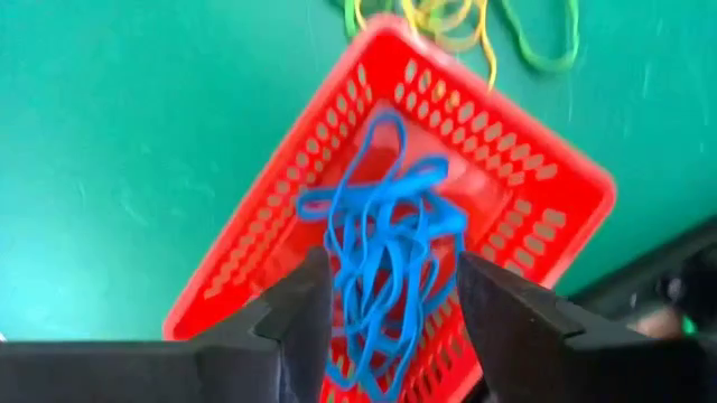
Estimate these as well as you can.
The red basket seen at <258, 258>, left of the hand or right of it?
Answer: left
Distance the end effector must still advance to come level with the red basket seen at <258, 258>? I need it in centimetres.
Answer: 6.4
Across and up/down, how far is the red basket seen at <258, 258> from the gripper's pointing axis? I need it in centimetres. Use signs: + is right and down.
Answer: -6.3, 3.3
